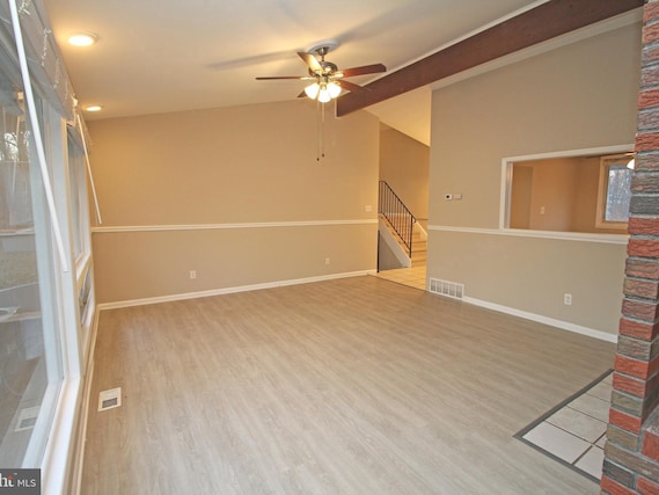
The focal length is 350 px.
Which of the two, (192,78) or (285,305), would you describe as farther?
(285,305)

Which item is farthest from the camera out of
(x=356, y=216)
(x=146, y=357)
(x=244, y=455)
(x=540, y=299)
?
(x=356, y=216)

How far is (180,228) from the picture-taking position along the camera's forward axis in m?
5.10

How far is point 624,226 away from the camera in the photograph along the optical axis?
420 cm

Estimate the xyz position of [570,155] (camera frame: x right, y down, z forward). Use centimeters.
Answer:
(257, -98, 374)

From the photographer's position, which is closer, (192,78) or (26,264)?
(26,264)

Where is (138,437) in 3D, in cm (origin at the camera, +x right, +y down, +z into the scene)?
(-117, 116, 216)

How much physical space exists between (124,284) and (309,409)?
363cm

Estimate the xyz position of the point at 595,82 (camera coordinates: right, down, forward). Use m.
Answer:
(2.63, -1.62, 3.46)

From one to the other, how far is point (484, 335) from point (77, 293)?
3675 mm

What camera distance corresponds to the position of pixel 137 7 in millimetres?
2079

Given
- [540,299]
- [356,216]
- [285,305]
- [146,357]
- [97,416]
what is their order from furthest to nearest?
[356,216] → [285,305] → [540,299] → [146,357] → [97,416]

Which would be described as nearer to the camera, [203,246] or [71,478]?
[71,478]

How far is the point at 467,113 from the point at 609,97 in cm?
164

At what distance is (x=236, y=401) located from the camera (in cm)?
253

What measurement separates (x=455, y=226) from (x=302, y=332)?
2.70m

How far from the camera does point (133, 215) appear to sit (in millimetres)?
4780

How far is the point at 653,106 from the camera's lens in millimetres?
1129

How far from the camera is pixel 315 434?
2172 millimetres

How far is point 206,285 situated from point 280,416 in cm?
345

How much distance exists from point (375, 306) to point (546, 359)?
2.11 m

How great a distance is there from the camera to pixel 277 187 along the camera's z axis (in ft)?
19.0

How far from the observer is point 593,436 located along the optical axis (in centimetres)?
213
